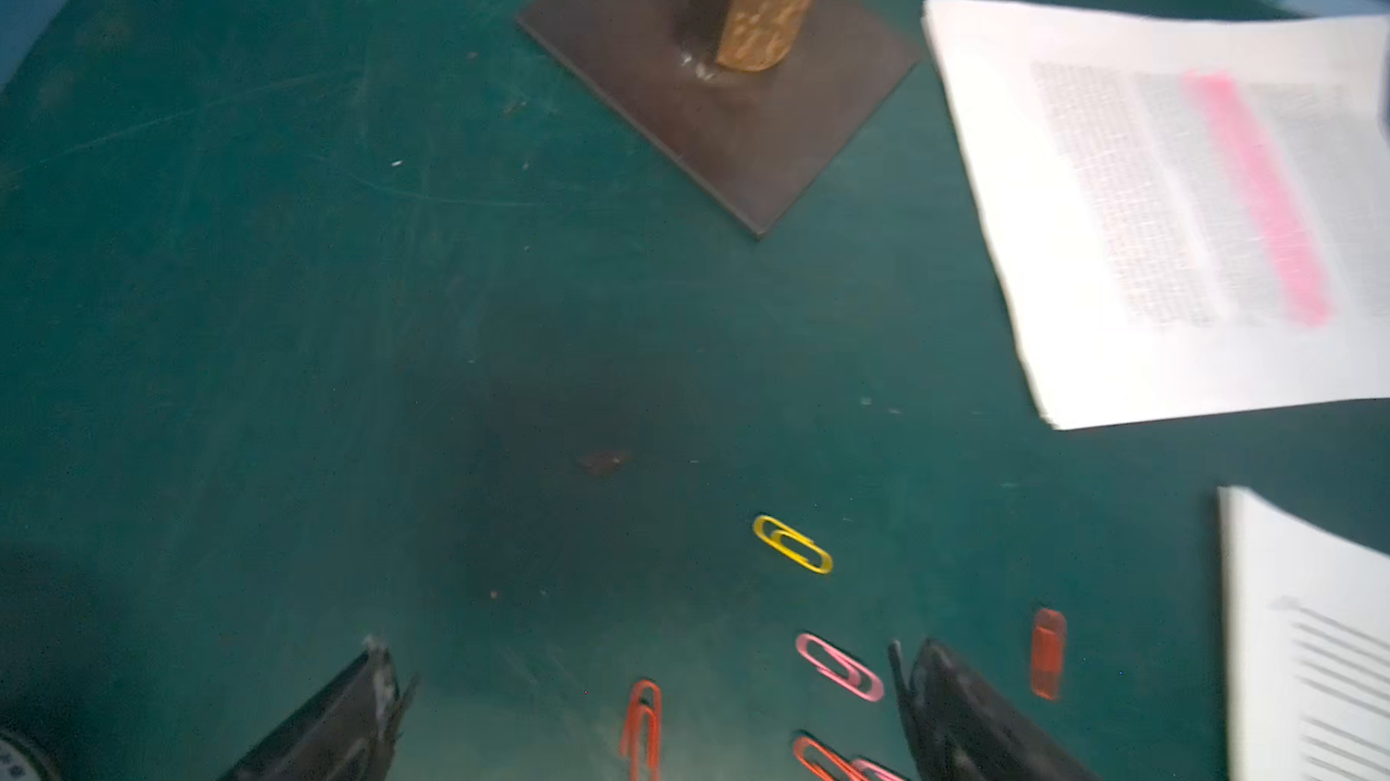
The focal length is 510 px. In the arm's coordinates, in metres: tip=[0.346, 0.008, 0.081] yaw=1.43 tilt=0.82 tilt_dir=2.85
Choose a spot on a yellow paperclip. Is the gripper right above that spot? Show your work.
Yellow paperclip: at (772, 540)
Spot straight below the gripper: (616, 613)
Offset right in the image: about 0.054 m
Offset up in the image: about 0.021 m
Image right, in the arm's axes = (cos(yaw), sin(yaw)) = (cos(1.43), sin(1.43)) = (0.140, 0.990)
Image up, in the arm's axes = (-sin(yaw), cos(yaw)) = (-0.990, 0.140)
Move = offset right * image right + offset up * image up = 0.054 * (0.140, 0.990) + 0.021 * (-0.990, 0.140) = (-0.013, 0.056) m
Goal = tip + move = (0.346, 0.008) + (-0.013, 0.056) = (0.333, 0.064) m
Distance to move = sqrt((-0.013)^2 + 0.056^2) = 0.057 m
Lined up (within 0.02 m)? 0.057 >= 0.02, so no
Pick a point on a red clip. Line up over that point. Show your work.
Red clip: at (1047, 638)
Spot straight below the gripper: (616, 613)
Offset right in the image: about 0.154 m
Offset up in the image: about -0.010 m
Image right, in the arm's axes = (cos(yaw), sin(yaw)) = (cos(1.43), sin(1.43)) = (0.140, 0.990)
Image up, in the arm's axes = (-sin(yaw), cos(yaw)) = (-0.990, 0.140)
Move = offset right * image right + offset up * image up = 0.154 * (0.140, 0.990) + (-0.010) * (-0.990, 0.140) = (0.031, 0.151) m
Goal = tip + move = (0.346, 0.008) + (0.031, 0.151) = (0.377, 0.159) m
Distance to move = sqrt(0.031^2 + 0.151^2) = 0.154 m
Already lined up (within 0.02 m)? 0.154 >= 0.02, so no
